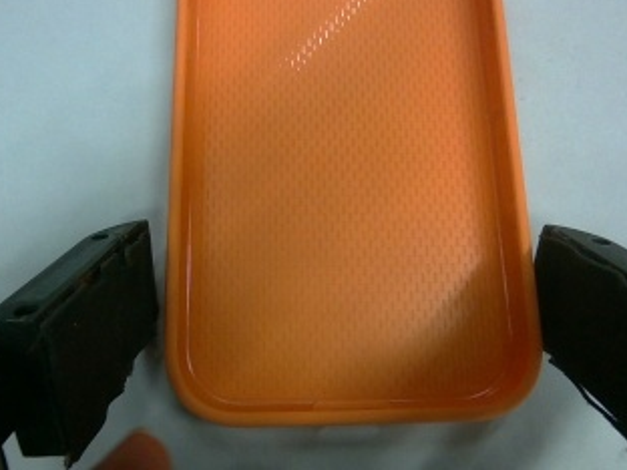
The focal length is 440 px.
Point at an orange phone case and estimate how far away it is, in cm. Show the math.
Pixel: (354, 219)
Opposite edges: (171, 206), (525, 206)
Size in pixels = 525 − 171 = 354 px
Real size ≈ 7.2 cm
Depth = focal length × real size / size in pixels = 440 × 7.2 / 354 = 8.9 cm
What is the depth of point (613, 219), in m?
0.101
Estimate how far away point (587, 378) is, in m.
0.073
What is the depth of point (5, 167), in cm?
10.3
